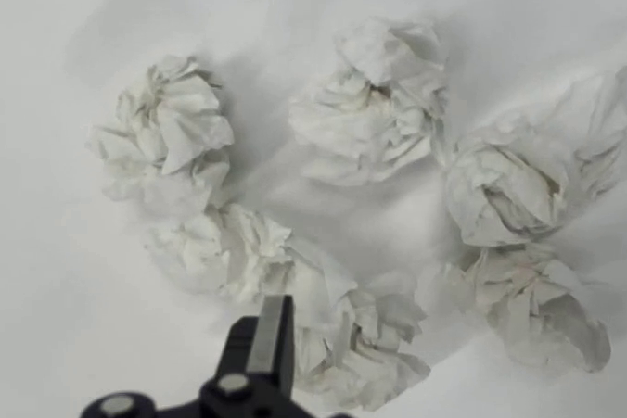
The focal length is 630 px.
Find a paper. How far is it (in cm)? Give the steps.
Position in the image: (366, 117)
Edges: (293, 102), (445, 102)
Apparent size = 445 - 293 = 152 px
Real size ~ 4.6 cm
Distance from the camera = focal length * real size / apparent size = 630 * 4.6 / 152 = 19.1 cm
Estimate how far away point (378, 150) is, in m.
0.188
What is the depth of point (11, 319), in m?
0.250
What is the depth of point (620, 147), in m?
0.234
